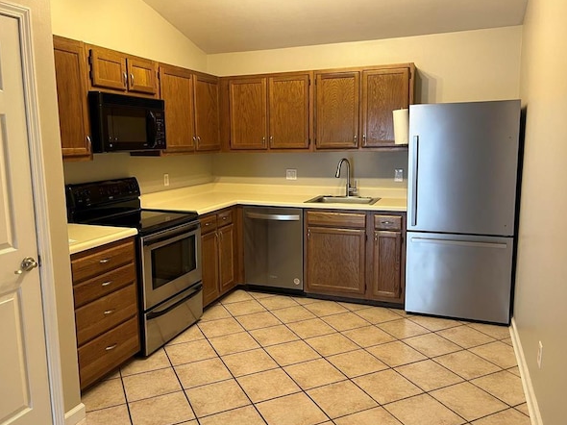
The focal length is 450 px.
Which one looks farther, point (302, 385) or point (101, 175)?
point (101, 175)

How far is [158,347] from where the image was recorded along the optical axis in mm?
3072

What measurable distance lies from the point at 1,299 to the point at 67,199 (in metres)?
1.23

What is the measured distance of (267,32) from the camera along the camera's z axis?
4165 mm

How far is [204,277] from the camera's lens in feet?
12.1

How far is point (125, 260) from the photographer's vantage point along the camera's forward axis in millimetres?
2736

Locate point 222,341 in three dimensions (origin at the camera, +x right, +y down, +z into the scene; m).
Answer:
(-0.44, 0.93, 3.23)

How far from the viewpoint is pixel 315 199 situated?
14.0ft

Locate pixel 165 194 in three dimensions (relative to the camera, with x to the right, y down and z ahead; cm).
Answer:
(-110, -17, 417)

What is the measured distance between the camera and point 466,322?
3.53m

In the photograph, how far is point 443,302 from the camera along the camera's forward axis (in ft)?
11.7

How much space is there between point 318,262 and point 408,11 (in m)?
2.23

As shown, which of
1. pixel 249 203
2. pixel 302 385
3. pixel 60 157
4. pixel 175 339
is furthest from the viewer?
pixel 249 203

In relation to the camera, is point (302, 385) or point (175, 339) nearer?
point (302, 385)

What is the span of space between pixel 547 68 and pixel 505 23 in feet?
5.43

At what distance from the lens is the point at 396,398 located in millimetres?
2485

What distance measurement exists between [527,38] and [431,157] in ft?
3.70

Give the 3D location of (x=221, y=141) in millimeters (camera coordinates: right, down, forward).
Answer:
(-617, -704, 4449)

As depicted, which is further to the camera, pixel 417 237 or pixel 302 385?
pixel 417 237

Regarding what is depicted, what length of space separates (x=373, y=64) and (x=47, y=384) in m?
3.56

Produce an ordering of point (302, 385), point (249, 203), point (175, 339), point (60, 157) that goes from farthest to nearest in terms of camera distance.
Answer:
point (249, 203) → point (175, 339) → point (302, 385) → point (60, 157)

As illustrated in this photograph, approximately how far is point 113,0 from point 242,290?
272cm

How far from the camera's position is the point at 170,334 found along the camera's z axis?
320cm
